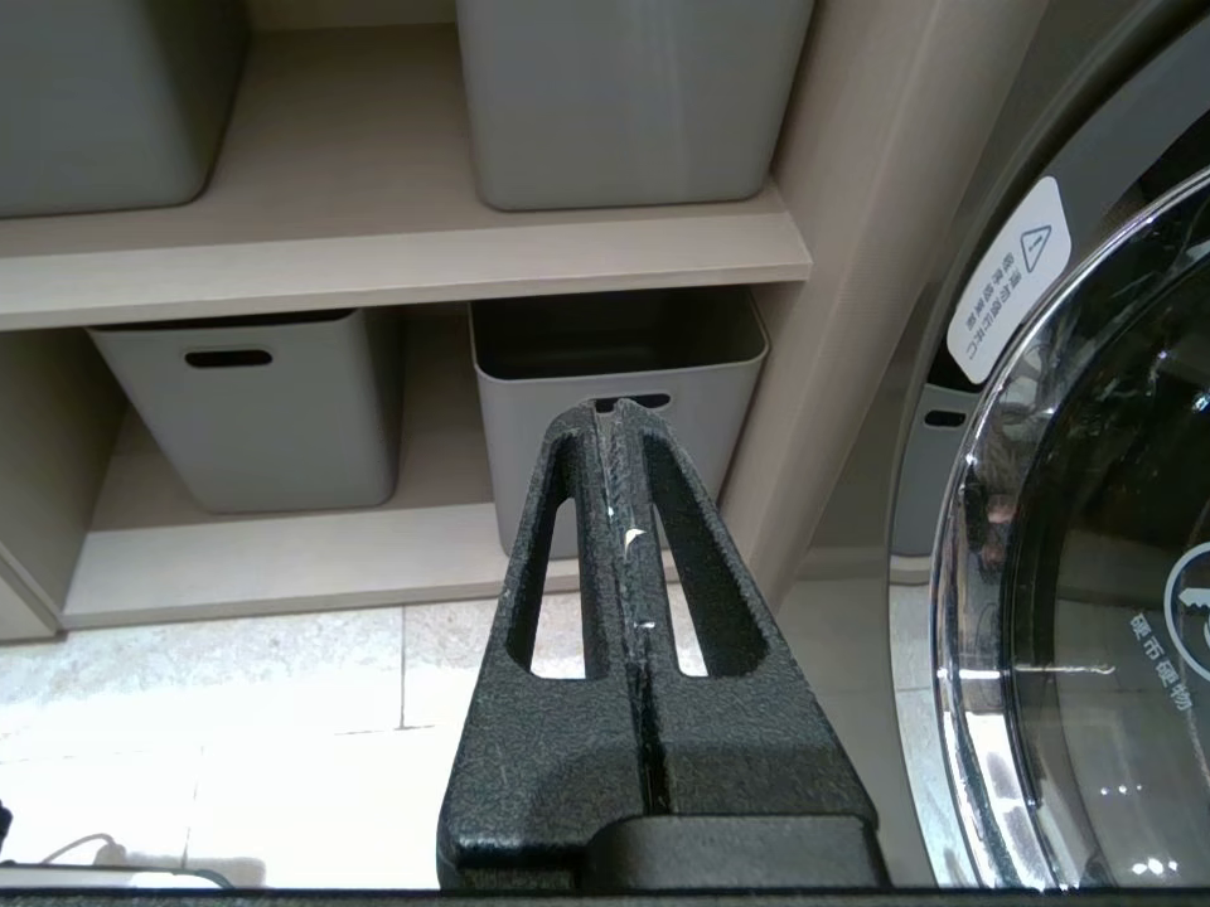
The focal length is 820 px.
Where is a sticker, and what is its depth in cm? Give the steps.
Pixel: (1025, 260)
Opposite edges: (954, 357), (1061, 208)
Span in pixels = √((1061 − 954)² + (357 − 208)²) = 183 px
True span ≈ 8.0 cm
Depth = focal length × true span ÷ span in pixels = 820 × 8.0 ÷ 183 = 35.8 cm
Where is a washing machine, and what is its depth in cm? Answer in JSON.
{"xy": [1116, 524], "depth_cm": 37.4}
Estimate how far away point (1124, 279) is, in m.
0.31
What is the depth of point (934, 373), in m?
0.41
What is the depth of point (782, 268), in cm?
58.2
